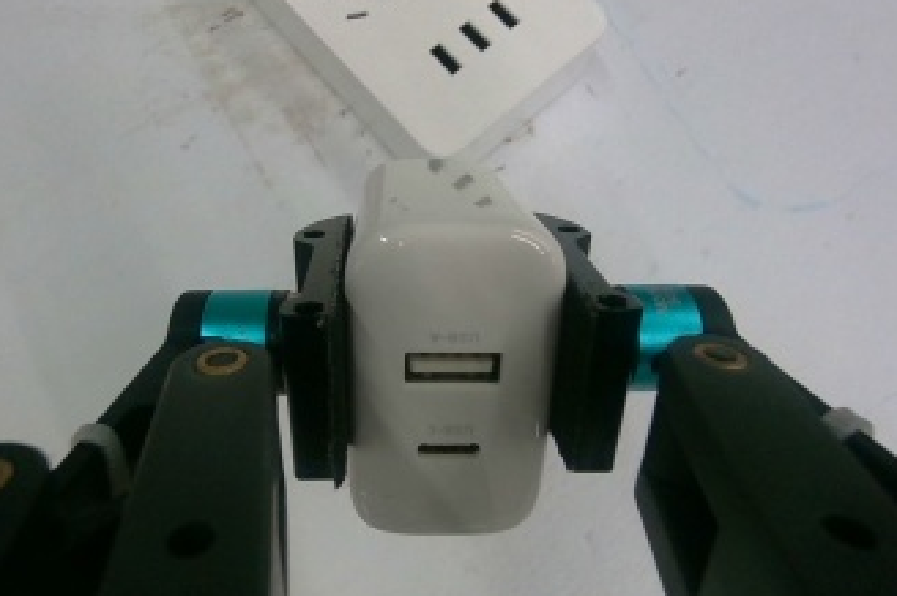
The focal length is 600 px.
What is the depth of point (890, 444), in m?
0.216
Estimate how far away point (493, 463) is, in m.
0.097
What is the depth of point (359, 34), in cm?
21.2
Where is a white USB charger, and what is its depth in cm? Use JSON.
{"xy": [452, 351], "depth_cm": 9.0}
